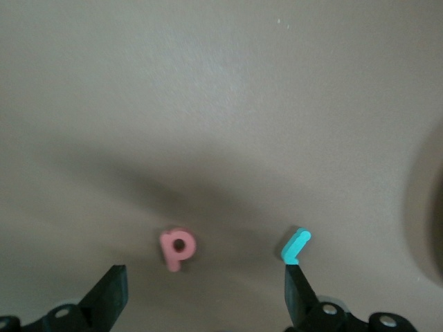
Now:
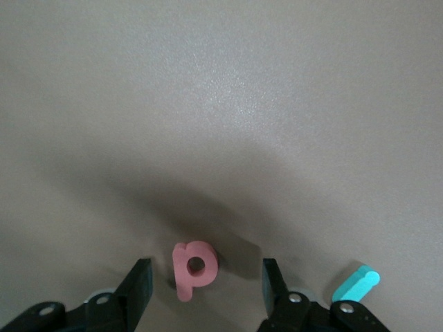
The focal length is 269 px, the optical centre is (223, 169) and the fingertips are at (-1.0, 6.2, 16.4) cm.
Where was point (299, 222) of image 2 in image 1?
[251, 201]
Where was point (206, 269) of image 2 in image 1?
[187, 246]
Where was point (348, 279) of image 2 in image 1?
[290, 239]
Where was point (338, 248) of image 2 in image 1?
[280, 218]
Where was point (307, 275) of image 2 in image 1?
[261, 240]
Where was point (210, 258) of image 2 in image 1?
[189, 239]
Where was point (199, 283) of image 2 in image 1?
[183, 257]
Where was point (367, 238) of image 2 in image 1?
[301, 207]
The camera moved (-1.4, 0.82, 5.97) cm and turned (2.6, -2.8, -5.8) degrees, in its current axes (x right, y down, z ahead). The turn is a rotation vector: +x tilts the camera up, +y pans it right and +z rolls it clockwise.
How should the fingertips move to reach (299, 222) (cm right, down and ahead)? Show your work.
In image 1: (251, 201)
Lens distortion: small
Without the rotation = (251, 201) rotated by (-2.6, 2.8, 5.8) degrees = (261, 217)
Disparity in x = 261 - 299 = -38 px
Pixels from centre = 261 - 223 = 38 px
Depth = (focal length * move right - pixels from centre * move ahead) / disparity = (269 * (-1.4) - 38 * 5.97) / (-38) = (-376.6 - 226.86) / (-38) = -603.46 / (-38) = 15.9 cm
Right of the camera = (x - centre x) * depth / focal length = (299 - 223) * 15.9 / 269 = 4.5 cm
Down from the camera = (y - centre y) * depth / focal length = (222 - 169) * 15.9 / 269 = 3.1 cm
From the fingertips = (right, down, depth) - fingertips = (4.5, 3.1, 15.9) - (-1.0, 6.2, 16.4) = (5.5, -3.1, -0.5) cm
Is that point where the fingertips would close? no
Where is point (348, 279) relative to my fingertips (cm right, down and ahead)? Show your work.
In image 1: (290, 239)
Lens distortion: small
Without the rotation = (290, 239) rotated by (-2.6, 2.8, 5.8) degrees = (297, 260)
Disparity in x = 297 - 348 = -51 px
Pixels from centre = 297 - 223 = 74 px
Depth = (focal length * move right - pixels from centre * move ahead) / disparity = (269 * (-1.4) - 74 * 5.97) / (-51) = (-376.6 - 441.78) / (-51) = -818.38 / (-51) = 16.0 cm
Right of the camera ≈ 7.6 cm
Down from the camera ≈ 6.7 cm
From the fingertips = (right, down, depth) - fingertips = (7.6, 6.7, 16.0) - (-1.0, 6.2, 16.4) = (8.6, 0.5, -0.4) cm
Is that point where the fingertips would close? no
